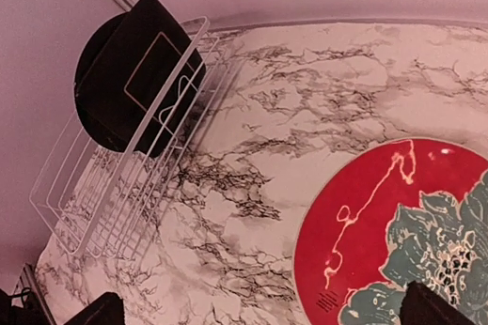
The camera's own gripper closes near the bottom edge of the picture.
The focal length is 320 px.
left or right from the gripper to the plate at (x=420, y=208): right
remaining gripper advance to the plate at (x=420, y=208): 15.5 cm
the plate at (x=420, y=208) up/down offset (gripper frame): 7.8 cm down
